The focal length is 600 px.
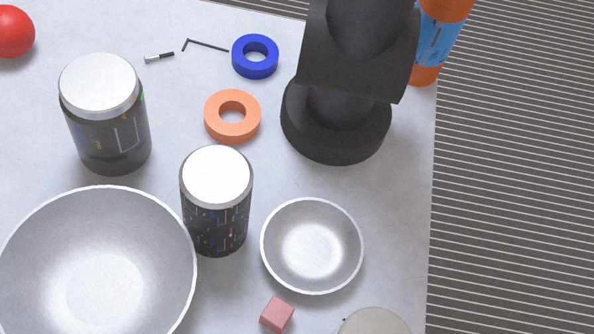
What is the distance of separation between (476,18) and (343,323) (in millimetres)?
1773

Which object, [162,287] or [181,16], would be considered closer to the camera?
[162,287]

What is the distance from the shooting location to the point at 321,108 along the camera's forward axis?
2.129 ft

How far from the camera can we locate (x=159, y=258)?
0.599 m

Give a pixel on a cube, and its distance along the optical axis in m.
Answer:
(276,315), 0.570 m

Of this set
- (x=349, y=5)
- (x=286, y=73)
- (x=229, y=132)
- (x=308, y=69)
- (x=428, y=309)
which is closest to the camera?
(x=349, y=5)

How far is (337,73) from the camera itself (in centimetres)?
57.3

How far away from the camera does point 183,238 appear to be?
0.580 metres

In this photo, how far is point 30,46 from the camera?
27.56 inches

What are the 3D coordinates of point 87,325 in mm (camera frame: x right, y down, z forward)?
(-197, 149, 565)

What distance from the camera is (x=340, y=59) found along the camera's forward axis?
1.848ft

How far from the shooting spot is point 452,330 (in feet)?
4.888

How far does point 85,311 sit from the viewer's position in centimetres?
57.1

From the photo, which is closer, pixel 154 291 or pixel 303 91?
pixel 154 291

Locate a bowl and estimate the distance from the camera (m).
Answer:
[311, 246], 0.632 m

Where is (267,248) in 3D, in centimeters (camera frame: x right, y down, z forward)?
(-3.0, 8.4, 61.3)

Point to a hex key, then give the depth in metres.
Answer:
[202,44], 0.754 metres

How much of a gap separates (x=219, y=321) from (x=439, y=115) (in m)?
1.374

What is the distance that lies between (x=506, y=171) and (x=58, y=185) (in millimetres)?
1409

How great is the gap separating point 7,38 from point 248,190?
35.6 centimetres
